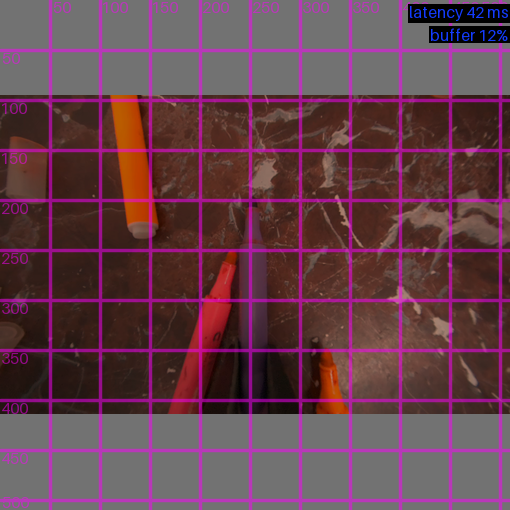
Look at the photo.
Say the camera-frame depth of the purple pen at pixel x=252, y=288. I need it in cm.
8.8 centimeters
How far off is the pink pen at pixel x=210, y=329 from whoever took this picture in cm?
9.1 centimeters
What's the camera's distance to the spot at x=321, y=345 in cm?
9.7 centimeters
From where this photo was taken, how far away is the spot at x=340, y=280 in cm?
10.0 centimeters
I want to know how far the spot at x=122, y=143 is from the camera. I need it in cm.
10.6 centimeters
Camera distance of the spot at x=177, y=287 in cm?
10.8 centimeters
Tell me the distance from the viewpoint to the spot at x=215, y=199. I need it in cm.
11.2 centimeters
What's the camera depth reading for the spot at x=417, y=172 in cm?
10.3 centimeters
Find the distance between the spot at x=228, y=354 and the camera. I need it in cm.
8.2 centimeters
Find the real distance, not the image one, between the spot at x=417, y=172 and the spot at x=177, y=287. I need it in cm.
15.3 centimeters
